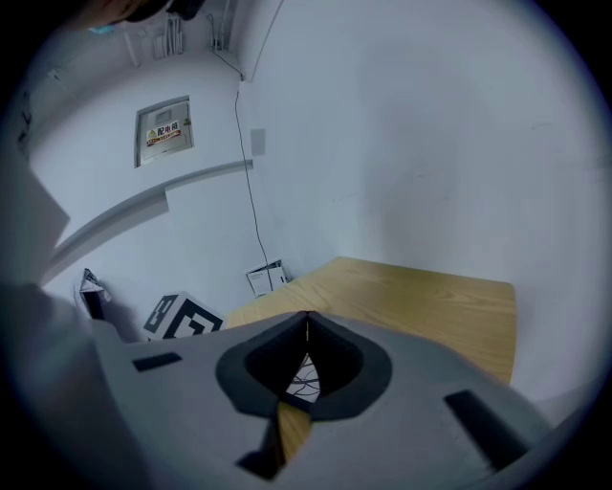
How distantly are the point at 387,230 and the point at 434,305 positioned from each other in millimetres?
241

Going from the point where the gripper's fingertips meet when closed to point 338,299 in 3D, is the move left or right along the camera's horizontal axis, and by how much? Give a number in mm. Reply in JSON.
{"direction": "right", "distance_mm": 87}

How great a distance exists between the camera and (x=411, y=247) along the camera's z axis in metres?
0.35

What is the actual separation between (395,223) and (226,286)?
1.07 m

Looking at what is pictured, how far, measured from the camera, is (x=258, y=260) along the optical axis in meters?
1.03

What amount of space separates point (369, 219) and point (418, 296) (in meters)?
0.26

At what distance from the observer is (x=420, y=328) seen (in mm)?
187

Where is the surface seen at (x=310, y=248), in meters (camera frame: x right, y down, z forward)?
(0.016, 0.037, 0.834)

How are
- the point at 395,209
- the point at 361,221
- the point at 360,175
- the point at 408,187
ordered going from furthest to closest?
1. the point at 361,221
2. the point at 360,175
3. the point at 395,209
4. the point at 408,187

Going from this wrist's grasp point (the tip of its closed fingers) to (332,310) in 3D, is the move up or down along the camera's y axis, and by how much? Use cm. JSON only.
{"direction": "down", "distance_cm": 10.8}

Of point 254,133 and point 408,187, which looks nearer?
point 408,187

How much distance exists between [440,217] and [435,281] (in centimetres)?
15.1

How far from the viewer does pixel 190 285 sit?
2.711 ft

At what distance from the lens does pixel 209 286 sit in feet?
2.90

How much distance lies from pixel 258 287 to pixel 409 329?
3.249 ft

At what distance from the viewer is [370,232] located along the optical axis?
17.82 inches

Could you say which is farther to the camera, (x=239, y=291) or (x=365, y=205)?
(x=239, y=291)

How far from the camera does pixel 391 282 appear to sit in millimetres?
337

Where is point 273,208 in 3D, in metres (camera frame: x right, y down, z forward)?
(-0.251, -0.252, 1.046)

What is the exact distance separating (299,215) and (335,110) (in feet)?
1.75

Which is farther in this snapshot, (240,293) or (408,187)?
(240,293)

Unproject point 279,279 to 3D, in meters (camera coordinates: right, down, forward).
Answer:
(-0.194, 0.264, 0.974)

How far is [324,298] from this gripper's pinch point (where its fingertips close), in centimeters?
29.0

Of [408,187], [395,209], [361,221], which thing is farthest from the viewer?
[361,221]

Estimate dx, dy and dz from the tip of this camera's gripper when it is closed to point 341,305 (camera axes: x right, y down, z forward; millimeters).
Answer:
(89, 99, 217)

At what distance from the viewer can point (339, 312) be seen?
303 millimetres

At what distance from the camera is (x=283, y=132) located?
2.104ft
